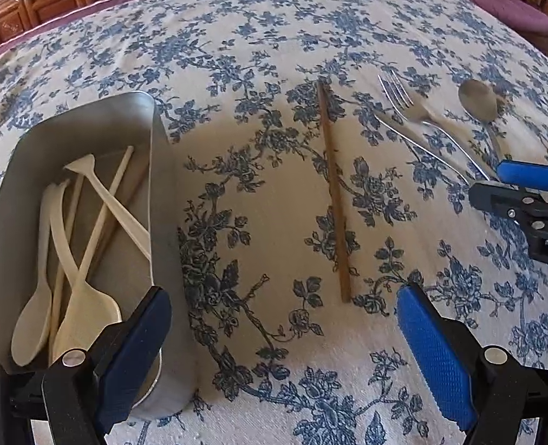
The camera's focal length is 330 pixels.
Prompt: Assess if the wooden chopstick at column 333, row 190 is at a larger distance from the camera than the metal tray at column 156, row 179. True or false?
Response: True.

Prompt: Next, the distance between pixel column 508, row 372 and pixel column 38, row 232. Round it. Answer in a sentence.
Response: The straight-line distance between pixel column 508, row 372 and pixel column 38, row 232 is 0.28 m.

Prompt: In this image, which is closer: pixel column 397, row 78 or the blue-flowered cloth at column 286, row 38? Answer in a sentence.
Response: From the camera's viewpoint, the closer of pixel column 397, row 78 and the blue-flowered cloth at column 286, row 38 is pixel column 397, row 78.

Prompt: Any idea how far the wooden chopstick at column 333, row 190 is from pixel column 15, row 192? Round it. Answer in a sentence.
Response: Measured point to point, the wooden chopstick at column 333, row 190 and pixel column 15, row 192 are 0.23 m apart.

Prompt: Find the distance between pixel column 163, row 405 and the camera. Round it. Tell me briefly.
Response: Pixel column 163, row 405 sits 0.13 m from the camera.

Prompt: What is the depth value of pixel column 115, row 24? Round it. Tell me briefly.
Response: Pixel column 115, row 24 is at a depth of 0.43 m.

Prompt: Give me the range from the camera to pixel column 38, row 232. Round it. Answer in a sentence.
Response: Looking through the camera, pixel column 38, row 232 is about 0.21 m away.

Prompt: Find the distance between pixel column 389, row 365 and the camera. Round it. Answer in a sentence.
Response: Relative to the camera, pixel column 389, row 365 sits at a depth of 0.16 m.

